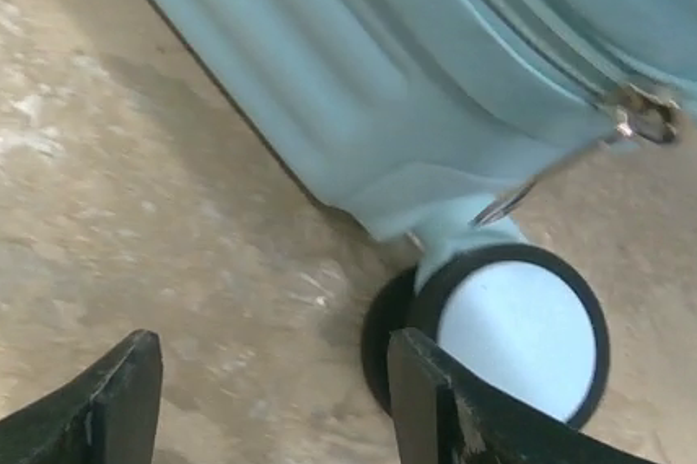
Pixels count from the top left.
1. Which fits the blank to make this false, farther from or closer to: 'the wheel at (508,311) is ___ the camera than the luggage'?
Closer to
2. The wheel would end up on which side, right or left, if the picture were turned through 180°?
Left
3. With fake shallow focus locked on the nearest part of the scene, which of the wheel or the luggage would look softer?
The wheel
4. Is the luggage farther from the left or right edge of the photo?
Left
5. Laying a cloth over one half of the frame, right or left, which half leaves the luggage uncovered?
Left
